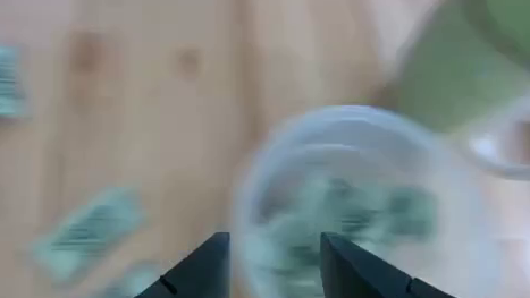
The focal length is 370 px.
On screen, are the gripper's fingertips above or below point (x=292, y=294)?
In the photo, the gripper's fingertips are above point (x=292, y=294).
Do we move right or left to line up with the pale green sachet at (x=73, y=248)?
Horizontally, the pale green sachet at (x=73, y=248) is offset from the gripper to the left.
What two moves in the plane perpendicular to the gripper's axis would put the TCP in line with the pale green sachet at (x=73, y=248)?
The alignment correction needed for the pale green sachet at (x=73, y=248) in the gripper frame is 10.4 centimeters left and 4.3 centimeters down.
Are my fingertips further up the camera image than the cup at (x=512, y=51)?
No.
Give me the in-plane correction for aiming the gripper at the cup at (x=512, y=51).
The horizontal and vertical correction to target the cup at (x=512, y=51) is 10.7 centimeters right and 5.6 centimeters up.
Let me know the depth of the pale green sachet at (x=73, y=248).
The depth at the pale green sachet at (x=73, y=248) is 19.6 centimeters.
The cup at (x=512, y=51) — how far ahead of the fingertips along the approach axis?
Counting only the direction the gripper points, the cup at (x=512, y=51) is ahead of the jaw tips by 7.9 centimeters.
